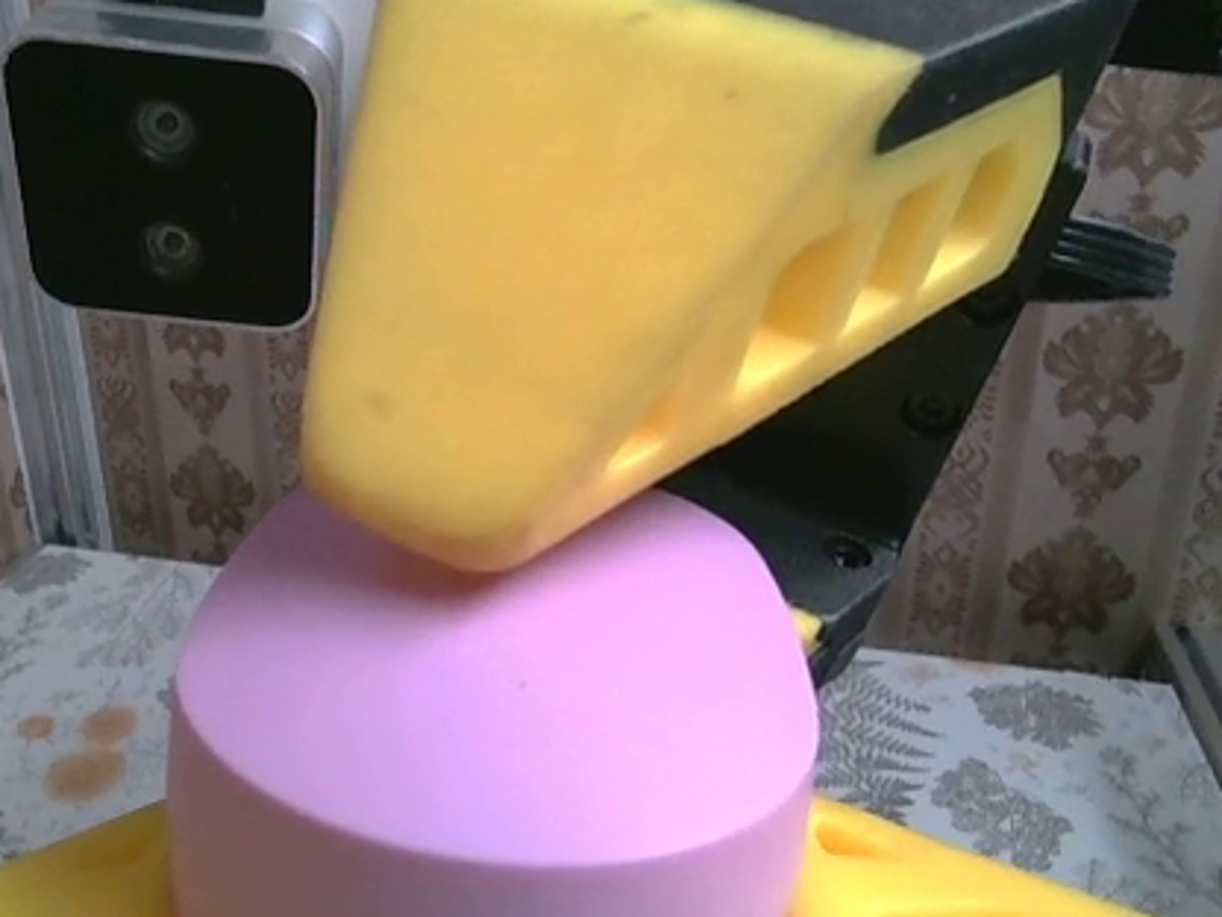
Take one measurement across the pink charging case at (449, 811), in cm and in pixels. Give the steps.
True size ≈ 3.5 cm
Endpoints: (168, 809), (805, 815)
Size in the image = √((805 − 168)² + (815 − 809)²) = 637 px
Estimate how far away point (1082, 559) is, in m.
0.66
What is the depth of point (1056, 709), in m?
0.59
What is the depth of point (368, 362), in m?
0.07
